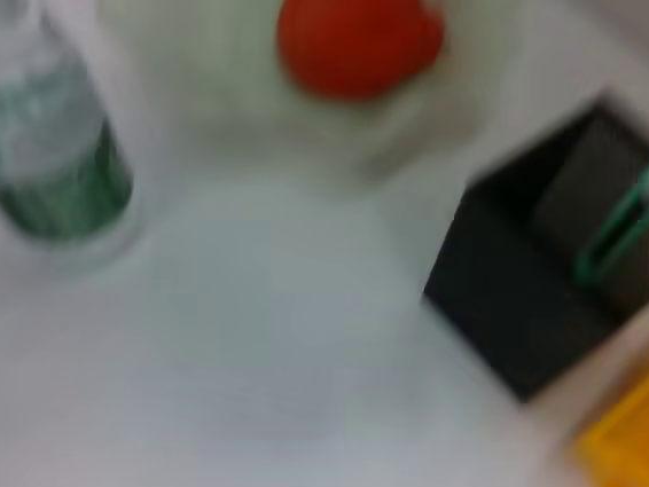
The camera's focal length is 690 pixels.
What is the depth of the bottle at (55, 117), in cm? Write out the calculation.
True size: about 9.1 cm
Opposite edges: (55, 26), (55, 249)
Size in pixels = 249 - 26 = 223 px
Depth = focal length * true size / size in pixels = 690 * 9.1 / 223 = 28.2 cm
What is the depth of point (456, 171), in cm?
37.5
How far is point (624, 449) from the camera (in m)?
0.316
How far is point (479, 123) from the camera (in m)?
0.389
